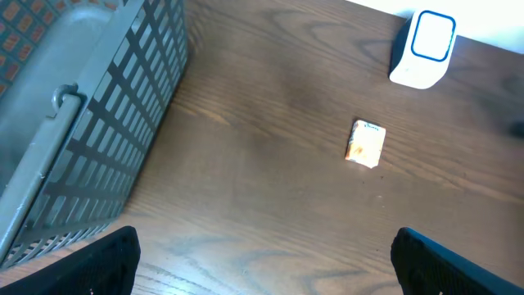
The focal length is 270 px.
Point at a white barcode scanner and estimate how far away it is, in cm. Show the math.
Location: (424, 41)
Edge pixels: (395, 41), (449, 56)
Span in the image = √((449 − 395)² + (56 − 41)²) = 56 px
True span ≈ 10.2 cm
Distance = focal length × true span / span in the image = 270 × 10.2 / 56 = 49.2 cm
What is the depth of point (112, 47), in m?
0.206
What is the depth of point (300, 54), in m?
0.532
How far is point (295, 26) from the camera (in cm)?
54.7
